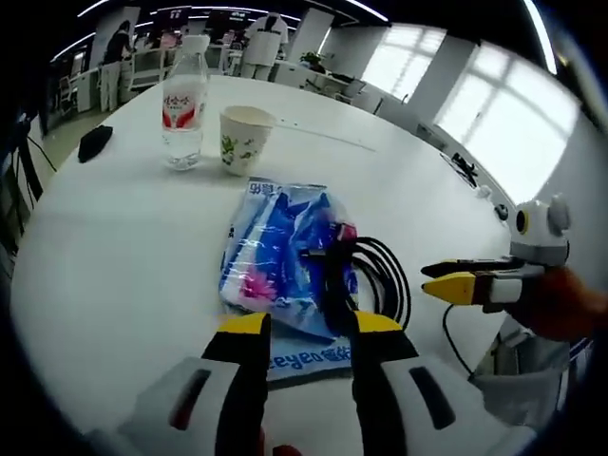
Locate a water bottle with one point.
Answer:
(183, 109)

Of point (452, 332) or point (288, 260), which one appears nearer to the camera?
point (288, 260)

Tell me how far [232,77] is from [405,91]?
2.963m

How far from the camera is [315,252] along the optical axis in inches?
7.32

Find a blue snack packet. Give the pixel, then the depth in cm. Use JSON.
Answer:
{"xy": [280, 252], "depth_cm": 17.3}

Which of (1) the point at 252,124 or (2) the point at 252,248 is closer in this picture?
(2) the point at 252,248

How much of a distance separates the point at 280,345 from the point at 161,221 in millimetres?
166

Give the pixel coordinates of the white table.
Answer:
(123, 256)

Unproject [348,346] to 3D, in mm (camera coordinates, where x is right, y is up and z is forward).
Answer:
(33, -103, 149)

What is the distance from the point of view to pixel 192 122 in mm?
177

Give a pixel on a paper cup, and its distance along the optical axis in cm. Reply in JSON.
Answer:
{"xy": [243, 138], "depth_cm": 20.4}

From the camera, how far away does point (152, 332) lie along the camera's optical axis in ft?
0.340

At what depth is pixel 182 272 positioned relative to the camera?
0.483 feet

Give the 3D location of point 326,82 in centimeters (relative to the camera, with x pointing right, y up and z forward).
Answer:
(27.1, 240.8, 269.6)

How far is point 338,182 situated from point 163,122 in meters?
0.276

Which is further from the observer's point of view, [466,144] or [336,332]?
[466,144]

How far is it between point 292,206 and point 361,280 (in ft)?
0.364

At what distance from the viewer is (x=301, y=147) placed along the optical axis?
1.206 ft

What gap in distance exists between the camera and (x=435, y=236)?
0.349 m

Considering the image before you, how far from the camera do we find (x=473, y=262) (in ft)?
0.604

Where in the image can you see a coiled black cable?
(381, 271)

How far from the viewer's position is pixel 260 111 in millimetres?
228
